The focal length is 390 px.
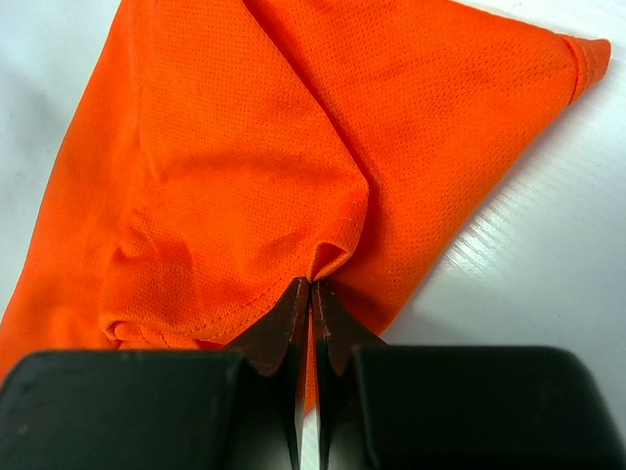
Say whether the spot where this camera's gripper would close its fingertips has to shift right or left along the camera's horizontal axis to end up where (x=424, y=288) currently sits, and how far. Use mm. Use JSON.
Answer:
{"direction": "right", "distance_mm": 40}

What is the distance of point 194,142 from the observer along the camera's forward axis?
158 mm

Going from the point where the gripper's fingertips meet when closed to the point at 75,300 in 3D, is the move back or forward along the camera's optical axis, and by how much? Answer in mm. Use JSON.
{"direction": "forward", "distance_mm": 51}

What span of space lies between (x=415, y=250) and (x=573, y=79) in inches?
2.57

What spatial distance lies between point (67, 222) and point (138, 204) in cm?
5.2

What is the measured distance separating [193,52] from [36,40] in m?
0.18

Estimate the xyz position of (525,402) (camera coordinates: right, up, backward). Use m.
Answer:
(0.017, -0.014, -0.030)

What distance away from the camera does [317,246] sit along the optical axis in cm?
13.6

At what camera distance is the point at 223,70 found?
0.15m

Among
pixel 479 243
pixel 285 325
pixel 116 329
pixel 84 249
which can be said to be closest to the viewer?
pixel 285 325

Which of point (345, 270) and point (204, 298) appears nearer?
point (345, 270)

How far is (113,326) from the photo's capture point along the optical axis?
0.588 feet

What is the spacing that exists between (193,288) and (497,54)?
0.14m

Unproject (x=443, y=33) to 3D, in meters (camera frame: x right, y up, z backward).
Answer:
(0.041, 0.062, -0.118)

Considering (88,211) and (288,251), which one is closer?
(288,251)

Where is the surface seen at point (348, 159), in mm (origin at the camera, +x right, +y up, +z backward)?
(14, 26, -134)

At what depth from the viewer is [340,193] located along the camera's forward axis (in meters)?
0.14

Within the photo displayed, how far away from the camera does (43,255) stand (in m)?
0.21

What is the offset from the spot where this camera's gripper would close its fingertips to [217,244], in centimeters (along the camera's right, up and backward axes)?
(-3.9, 1.6, -1.3)

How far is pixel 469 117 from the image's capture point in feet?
0.39

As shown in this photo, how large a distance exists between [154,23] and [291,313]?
0.13 meters

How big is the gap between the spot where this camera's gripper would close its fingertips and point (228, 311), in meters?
0.04

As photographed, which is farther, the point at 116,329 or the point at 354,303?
the point at 116,329

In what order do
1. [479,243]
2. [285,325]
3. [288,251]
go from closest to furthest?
[285,325] < [479,243] < [288,251]

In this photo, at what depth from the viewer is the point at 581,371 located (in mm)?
32

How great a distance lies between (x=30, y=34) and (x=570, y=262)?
0.33 m

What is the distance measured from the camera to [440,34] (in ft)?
0.39
